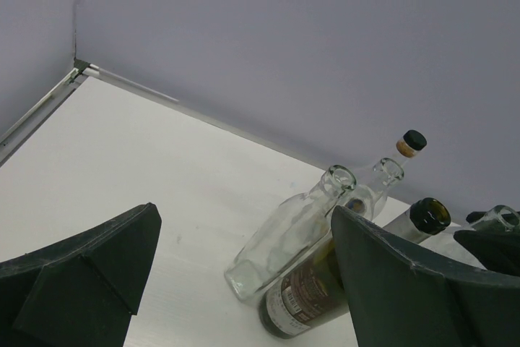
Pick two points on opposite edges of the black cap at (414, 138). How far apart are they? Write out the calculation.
True size ≈ 2.9 cm
Edges: (407, 131), (423, 148)
Apparent size = sqrt((423 - 407)^2 + (148 - 131)^2) = 23 px
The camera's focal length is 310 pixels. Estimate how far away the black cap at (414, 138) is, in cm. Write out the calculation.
Distance from the camera = focal length * true size / apparent size = 310 * 2.9 / 23 = 39.1 cm
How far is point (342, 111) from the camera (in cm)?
62.5
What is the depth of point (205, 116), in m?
0.66
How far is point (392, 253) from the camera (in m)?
0.09
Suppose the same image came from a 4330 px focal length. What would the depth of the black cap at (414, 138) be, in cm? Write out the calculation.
Distance from the camera = focal length * true size / apparent size = 4330 * 2.9 / 23 = 546.0 cm
